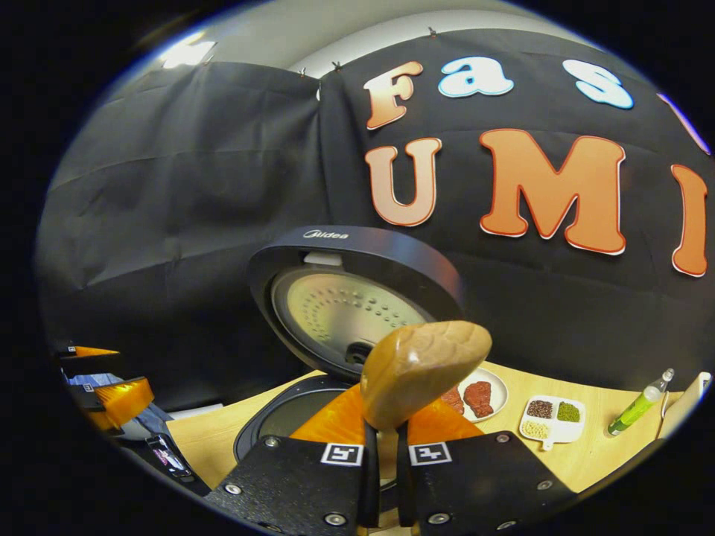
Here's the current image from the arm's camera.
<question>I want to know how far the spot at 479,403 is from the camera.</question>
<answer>Its depth is about 37.6 centimeters.</answer>
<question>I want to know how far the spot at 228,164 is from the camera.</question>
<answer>Its depth is about 77.1 centimeters.</answer>
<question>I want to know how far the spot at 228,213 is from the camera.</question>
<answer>Its depth is about 83.0 centimeters.</answer>
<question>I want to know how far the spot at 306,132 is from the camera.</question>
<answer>Its depth is about 90.7 centimeters.</answer>
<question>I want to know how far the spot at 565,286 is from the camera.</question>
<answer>Its depth is about 40.0 centimeters.</answer>
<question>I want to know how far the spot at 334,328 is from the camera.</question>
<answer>Its depth is about 24.2 centimeters.</answer>
